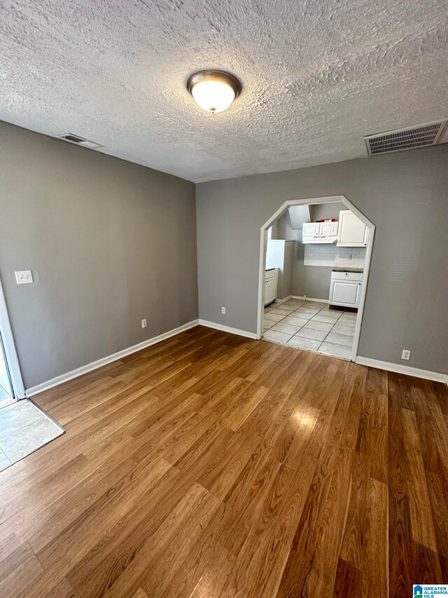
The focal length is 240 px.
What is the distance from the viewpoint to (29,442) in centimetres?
184

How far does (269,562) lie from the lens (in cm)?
114

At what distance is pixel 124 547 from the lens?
121 cm

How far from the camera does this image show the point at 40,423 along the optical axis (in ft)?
6.65

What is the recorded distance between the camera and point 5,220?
6.80ft

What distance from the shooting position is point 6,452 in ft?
5.78

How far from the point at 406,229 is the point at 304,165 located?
1.36 m

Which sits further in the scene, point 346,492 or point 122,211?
point 122,211

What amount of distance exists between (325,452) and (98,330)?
8.67 feet

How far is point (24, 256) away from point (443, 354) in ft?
14.2

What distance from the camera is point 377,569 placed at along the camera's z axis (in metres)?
1.12

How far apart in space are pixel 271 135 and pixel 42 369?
10.5ft

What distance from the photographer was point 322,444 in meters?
1.82

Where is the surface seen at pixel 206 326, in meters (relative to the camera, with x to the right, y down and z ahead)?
(-0.31, 0.50, 4.36)

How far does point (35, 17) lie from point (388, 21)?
60.1 inches

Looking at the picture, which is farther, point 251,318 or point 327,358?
point 251,318

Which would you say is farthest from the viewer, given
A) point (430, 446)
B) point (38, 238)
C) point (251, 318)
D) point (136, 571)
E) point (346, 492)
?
point (251, 318)

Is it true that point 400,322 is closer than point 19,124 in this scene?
No

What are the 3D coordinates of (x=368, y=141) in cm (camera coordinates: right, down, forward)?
(136, -147, 223)

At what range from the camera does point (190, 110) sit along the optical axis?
1.74 m

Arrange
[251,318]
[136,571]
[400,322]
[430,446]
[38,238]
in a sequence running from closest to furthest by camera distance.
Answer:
[136,571] → [430,446] → [38,238] → [400,322] → [251,318]

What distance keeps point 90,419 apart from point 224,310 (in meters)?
2.48

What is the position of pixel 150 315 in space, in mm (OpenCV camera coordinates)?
(-1085, 237, 3492)
